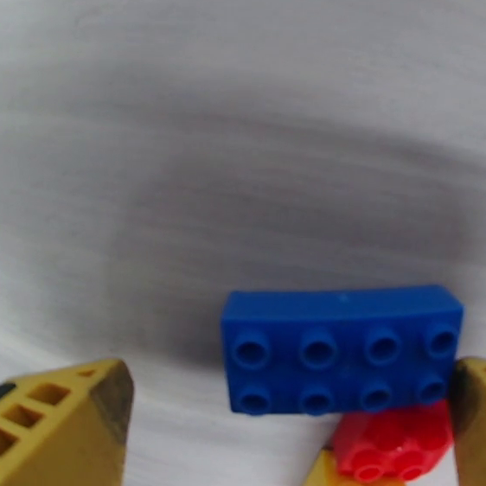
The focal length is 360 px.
Panning which way, right or left, would be sensible if you want the red lego at x=391, y=443 centred in the shot?
Right.
Which direction, right or left as seen in the image, should the blue lego at x=314, y=353 be nudged to get it closer to the red lego at x=391, y=443?
Right.
